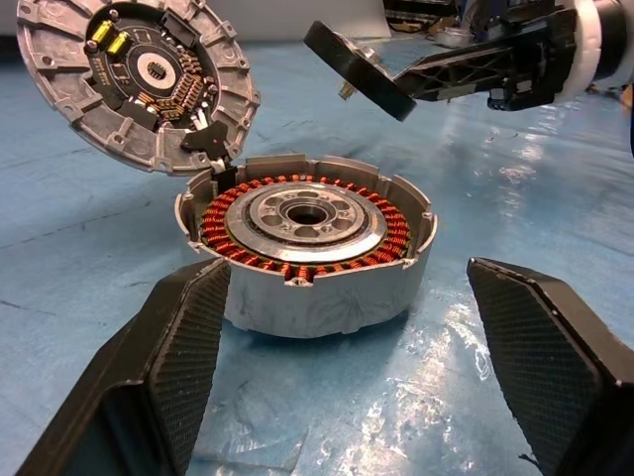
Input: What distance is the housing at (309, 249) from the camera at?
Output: around 134 mm
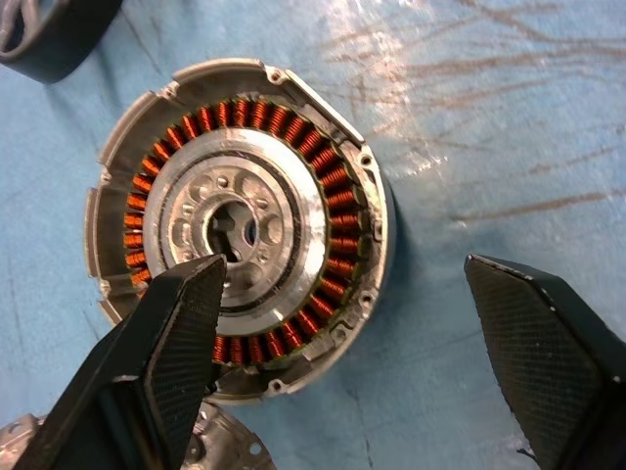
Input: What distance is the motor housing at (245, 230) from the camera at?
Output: around 116 mm
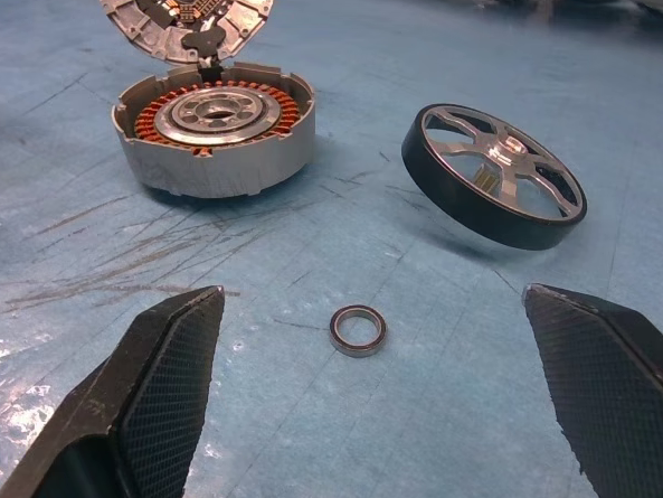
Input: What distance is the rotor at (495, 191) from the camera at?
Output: around 179 mm
